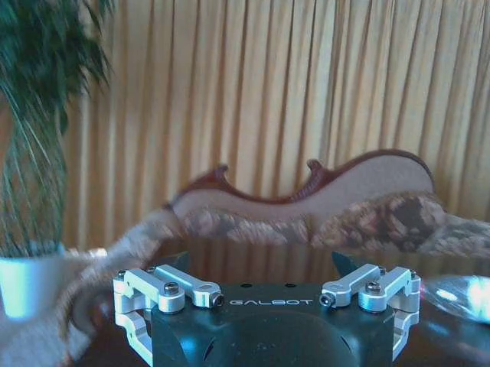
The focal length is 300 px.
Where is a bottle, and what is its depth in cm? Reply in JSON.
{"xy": [459, 293], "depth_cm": 42.6}
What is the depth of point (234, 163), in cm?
231.4
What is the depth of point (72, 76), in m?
1.586
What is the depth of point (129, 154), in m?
2.263
